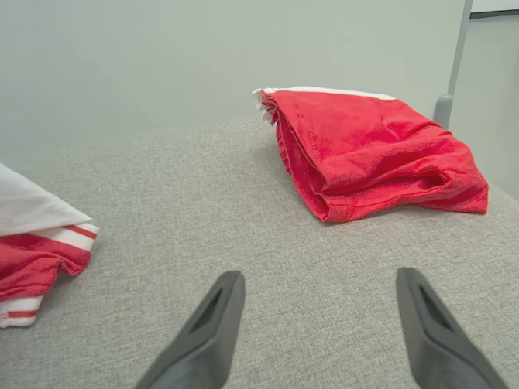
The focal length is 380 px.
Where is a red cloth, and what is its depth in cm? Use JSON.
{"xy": [372, 158], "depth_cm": 27.6}
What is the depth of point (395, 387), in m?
0.181
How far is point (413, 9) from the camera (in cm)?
73.0
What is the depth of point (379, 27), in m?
0.729
